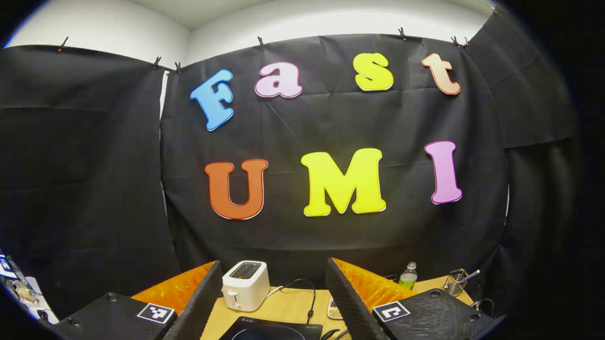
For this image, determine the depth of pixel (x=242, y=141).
About 86.7 centimetres
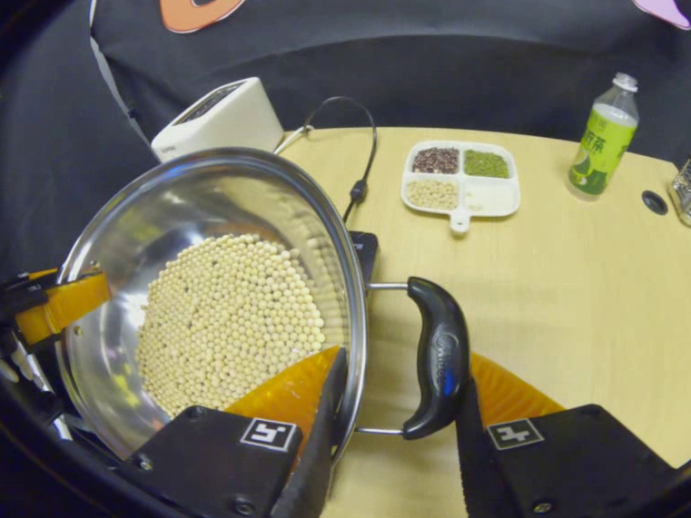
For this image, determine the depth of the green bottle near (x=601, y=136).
About 19.8 centimetres
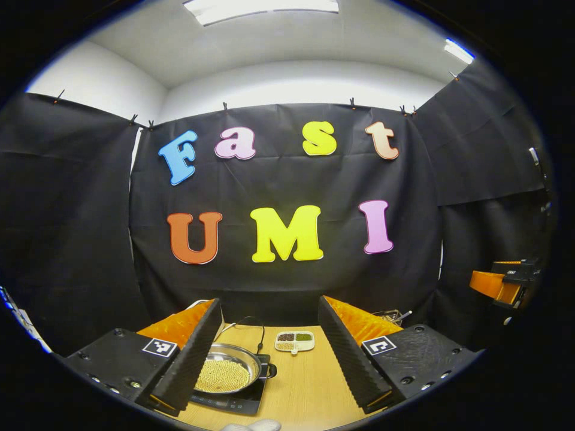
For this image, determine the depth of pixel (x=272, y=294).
About 83.9 centimetres
